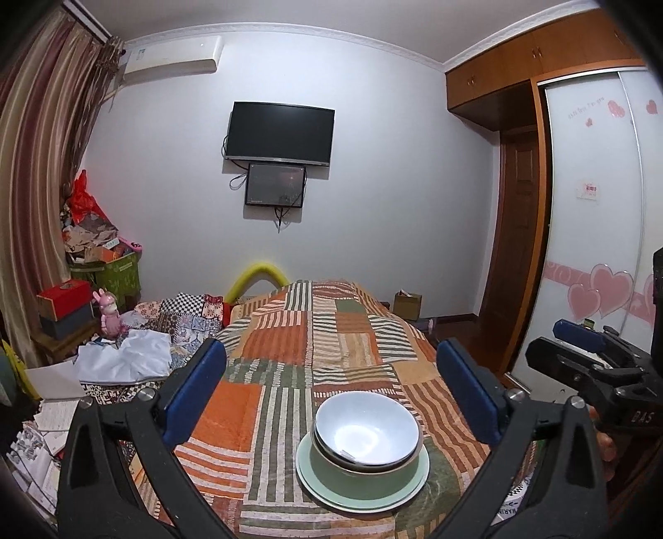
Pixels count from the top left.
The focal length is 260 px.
Determine whether point (189, 176) or point (402, 163) is closer to the camera.

I'd say point (189, 176).

Estimate depth: point (226, 394). Report lengths in m.

0.43 m or so.

Which lies at the greater depth: point (430, 253) or point (210, 401)?

Point (430, 253) is deeper.

What's the range from the camera to point (186, 258) (m)?

I'd estimate 1.64 m.

